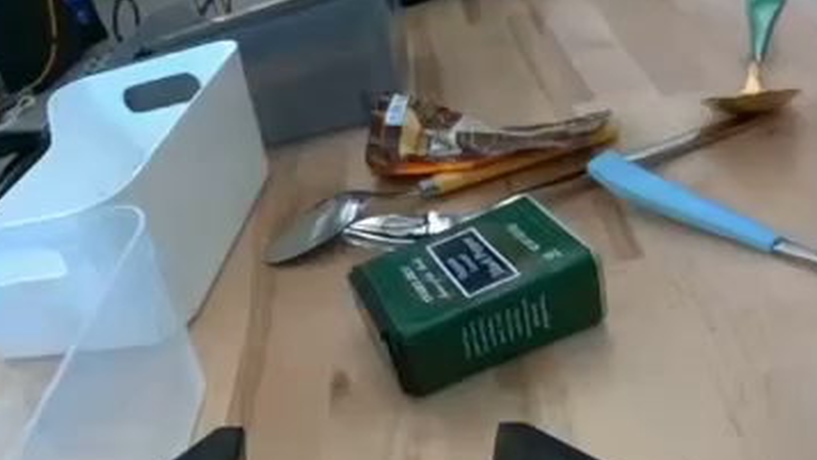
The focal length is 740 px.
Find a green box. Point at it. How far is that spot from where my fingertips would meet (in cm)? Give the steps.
Where the fingertips would meet: pixel (372, 454), depth ≈ 11.0 cm
Green box: pixel (474, 298), depth ≈ 26.4 cm
Forward = object depth - fingertip depth = 26.4 - 11.0 = 15.4 cm
Right of the fingertips ≈ 5.1 cm
Down from the fingertips ≈ -2.8 cm
Straight-line distance = √(forward² + right² + down²) = √(15.4² + 5.1² + (-2.8)²) = 16.5 cm
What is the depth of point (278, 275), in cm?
37.9
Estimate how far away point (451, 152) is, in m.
0.385
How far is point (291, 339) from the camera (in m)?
0.334
